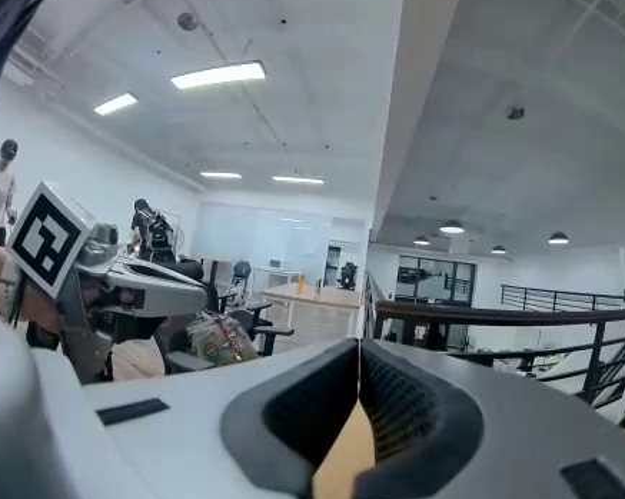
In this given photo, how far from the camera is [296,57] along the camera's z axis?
2.331 metres

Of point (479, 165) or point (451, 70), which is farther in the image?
point (479, 165)

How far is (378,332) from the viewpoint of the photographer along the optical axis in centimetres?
95.0

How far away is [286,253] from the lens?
217.62 inches

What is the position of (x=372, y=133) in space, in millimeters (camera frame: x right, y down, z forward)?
(1076, -2224, 3658)

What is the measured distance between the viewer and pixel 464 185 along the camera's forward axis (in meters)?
4.177

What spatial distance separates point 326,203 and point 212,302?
4639 mm

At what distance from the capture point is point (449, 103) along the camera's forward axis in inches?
87.67

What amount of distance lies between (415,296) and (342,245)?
110.80 inches

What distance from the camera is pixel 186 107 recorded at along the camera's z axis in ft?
12.349

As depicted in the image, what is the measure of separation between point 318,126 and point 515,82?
3355 millimetres

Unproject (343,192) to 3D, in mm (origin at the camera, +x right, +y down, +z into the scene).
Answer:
(852, -1613, 5894)

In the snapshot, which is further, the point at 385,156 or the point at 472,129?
the point at 472,129

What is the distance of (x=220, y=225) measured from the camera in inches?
237.92

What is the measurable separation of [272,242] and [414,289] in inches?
170.41

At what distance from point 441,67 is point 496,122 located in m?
1.339

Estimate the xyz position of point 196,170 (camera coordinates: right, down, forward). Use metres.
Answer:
(-3.606, -2.302, 6.222)

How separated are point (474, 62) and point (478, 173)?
9.112 feet

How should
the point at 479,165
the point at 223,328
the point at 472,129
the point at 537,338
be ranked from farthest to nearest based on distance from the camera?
the point at 537,338 > the point at 479,165 > the point at 472,129 > the point at 223,328

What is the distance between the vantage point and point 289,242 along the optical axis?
5.580 m

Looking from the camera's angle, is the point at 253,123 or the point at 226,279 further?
the point at 226,279

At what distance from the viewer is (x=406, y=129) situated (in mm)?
1270

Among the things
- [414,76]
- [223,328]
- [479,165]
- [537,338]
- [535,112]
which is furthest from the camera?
[537,338]
